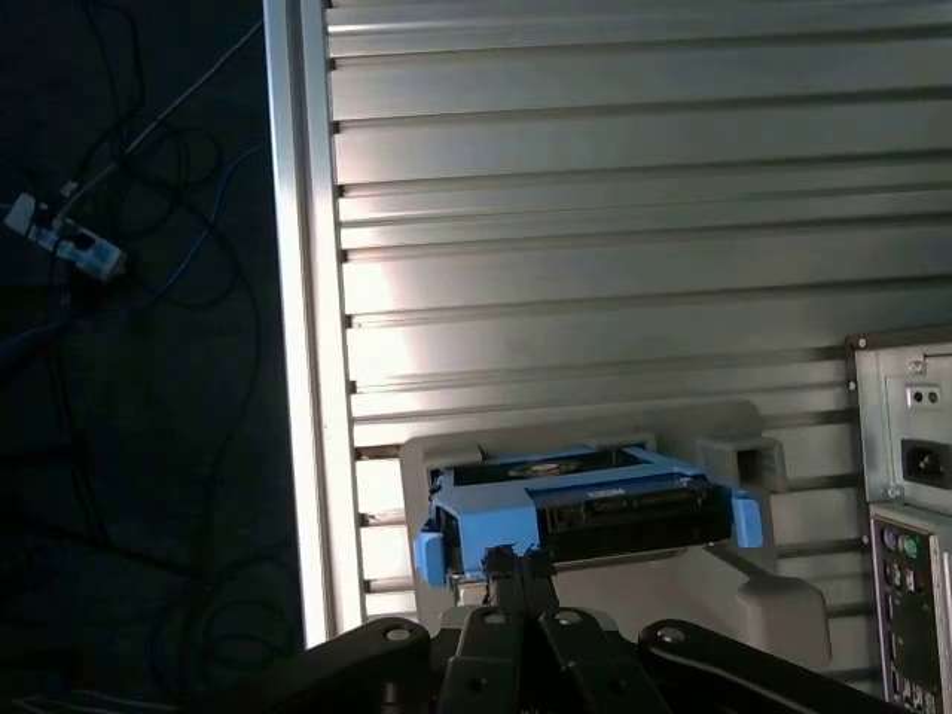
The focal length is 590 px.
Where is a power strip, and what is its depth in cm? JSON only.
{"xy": [67, 238], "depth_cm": 113.1}
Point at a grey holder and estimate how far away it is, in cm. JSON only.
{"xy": [775, 597], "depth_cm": 21.4}
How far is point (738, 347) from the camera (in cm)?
36.2
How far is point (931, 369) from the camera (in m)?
0.314
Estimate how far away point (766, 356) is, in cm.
36.2
